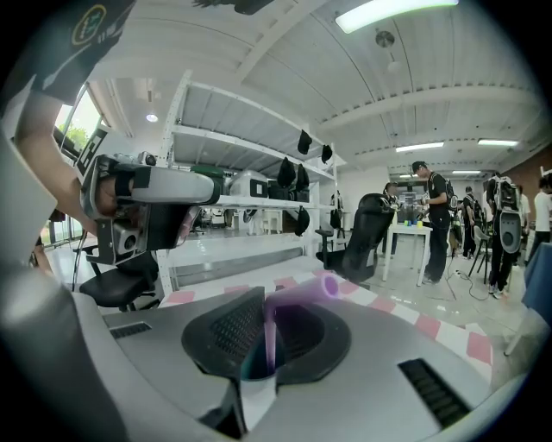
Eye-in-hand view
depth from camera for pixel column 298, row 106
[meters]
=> About 1.880 meters from the camera.
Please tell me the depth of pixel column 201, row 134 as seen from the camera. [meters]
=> Roughly 0.664 meters.
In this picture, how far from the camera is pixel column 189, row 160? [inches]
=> Looks like 40.1 inches.
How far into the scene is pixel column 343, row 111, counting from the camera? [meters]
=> 1.886 meters from the camera.
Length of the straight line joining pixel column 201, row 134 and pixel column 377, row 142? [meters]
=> I get 3.997 meters.
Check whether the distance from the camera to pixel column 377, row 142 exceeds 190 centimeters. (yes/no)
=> Yes.
